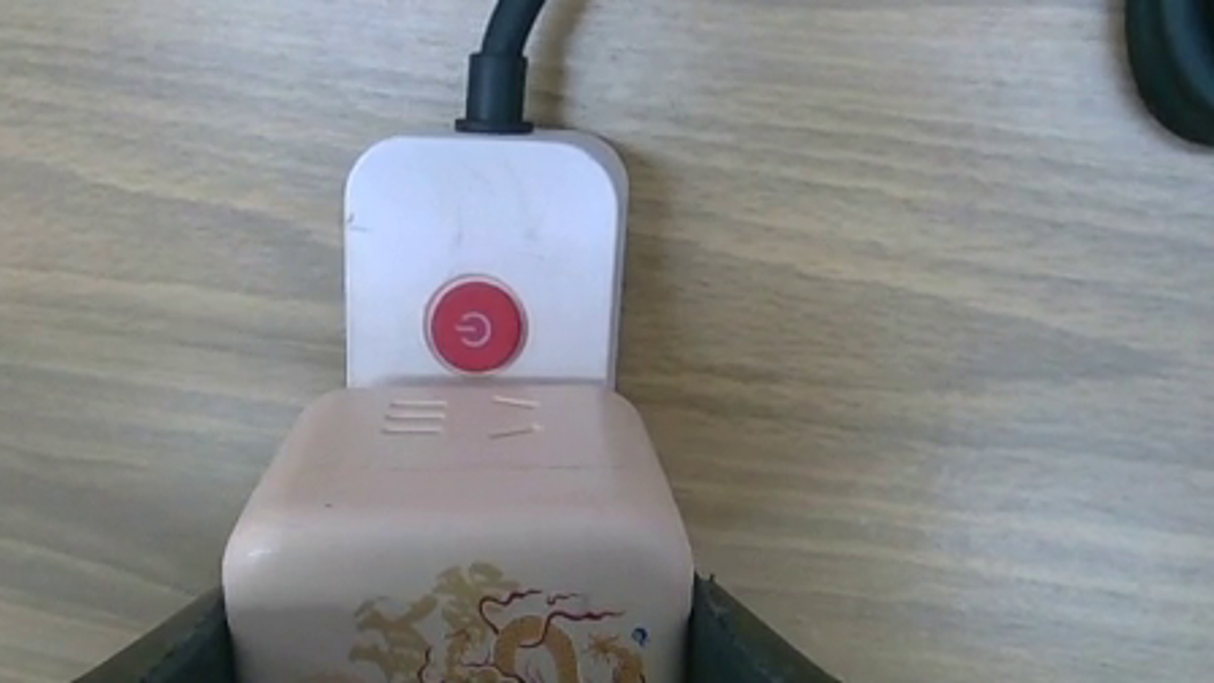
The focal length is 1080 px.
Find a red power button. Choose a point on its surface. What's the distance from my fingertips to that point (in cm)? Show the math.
Where the fingertips would meet: at (465, 613), depth: about 14.9 cm
Red power button: at (478, 323), depth: about 16.9 cm
Forward = object depth - fingertip depth = 16.9 - 14.9 = 2.0 cm
Right of the fingertips: about 0.1 cm
Down from the fingertips: about -4.3 cm
Distance = sqrt(forward^2 + right^2 + down^2) = sqrt(2.0^2 + 0.1^2 + (-4.3)^2) = 4.7 cm
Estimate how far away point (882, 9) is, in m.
0.173
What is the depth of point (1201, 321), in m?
0.175
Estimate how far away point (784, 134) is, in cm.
18.3
